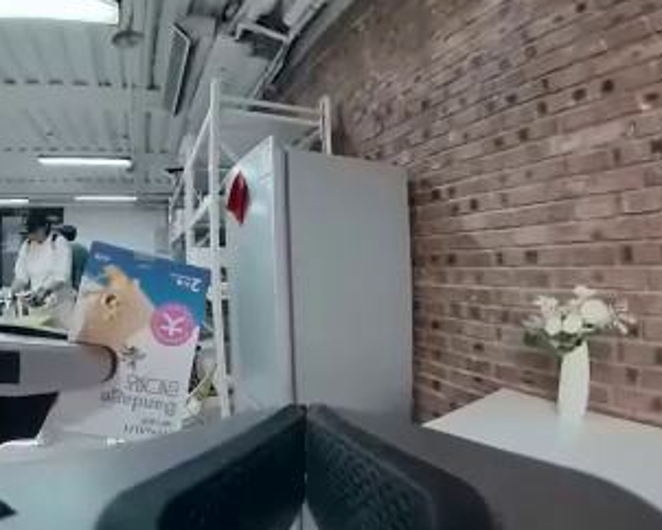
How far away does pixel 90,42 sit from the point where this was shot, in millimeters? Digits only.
2068
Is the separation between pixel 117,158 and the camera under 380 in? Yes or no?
yes
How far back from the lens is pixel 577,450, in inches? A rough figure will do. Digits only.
23
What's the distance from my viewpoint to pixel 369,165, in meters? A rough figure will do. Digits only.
1.13
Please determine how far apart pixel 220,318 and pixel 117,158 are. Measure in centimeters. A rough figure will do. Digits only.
393
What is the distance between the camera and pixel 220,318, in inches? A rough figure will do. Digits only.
55
